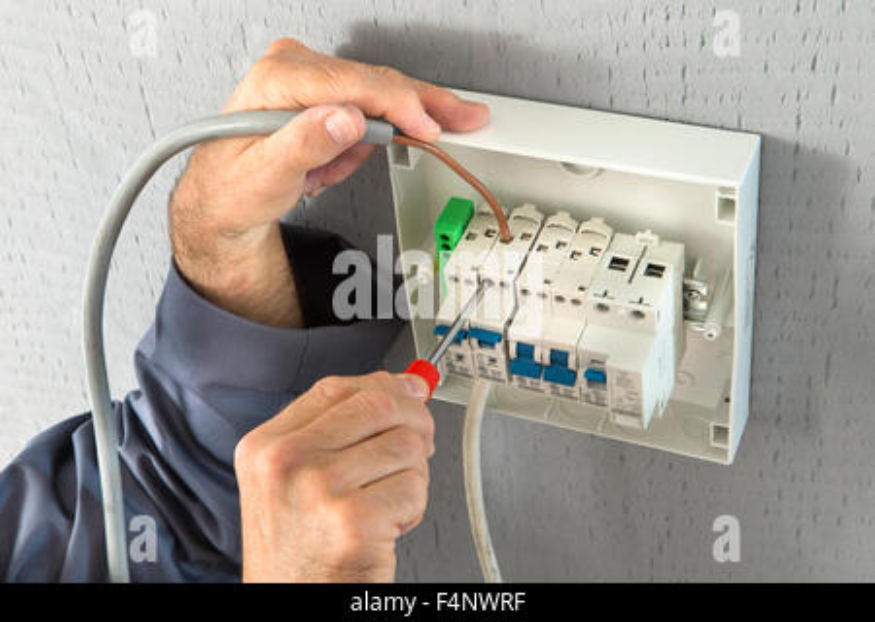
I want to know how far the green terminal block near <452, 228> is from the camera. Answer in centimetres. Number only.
78.0
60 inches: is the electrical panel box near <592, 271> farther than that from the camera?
no
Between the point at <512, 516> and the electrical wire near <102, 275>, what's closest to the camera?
electrical wire near <102, 275>
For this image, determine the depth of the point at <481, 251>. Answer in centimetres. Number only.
77.0
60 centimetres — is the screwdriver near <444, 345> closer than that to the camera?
no
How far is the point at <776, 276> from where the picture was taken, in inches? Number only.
29.9
